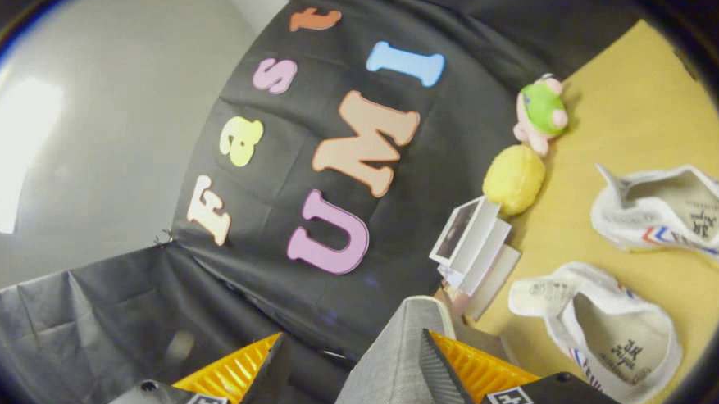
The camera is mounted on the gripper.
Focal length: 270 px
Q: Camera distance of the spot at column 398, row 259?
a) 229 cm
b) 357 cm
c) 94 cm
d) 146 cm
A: c)
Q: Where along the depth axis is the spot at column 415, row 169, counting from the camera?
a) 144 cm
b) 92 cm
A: b)
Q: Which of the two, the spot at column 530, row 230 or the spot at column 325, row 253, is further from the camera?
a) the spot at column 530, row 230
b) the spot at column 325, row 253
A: b)
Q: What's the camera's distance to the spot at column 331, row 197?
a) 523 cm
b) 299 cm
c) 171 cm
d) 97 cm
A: d)
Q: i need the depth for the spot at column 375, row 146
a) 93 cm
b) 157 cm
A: a)
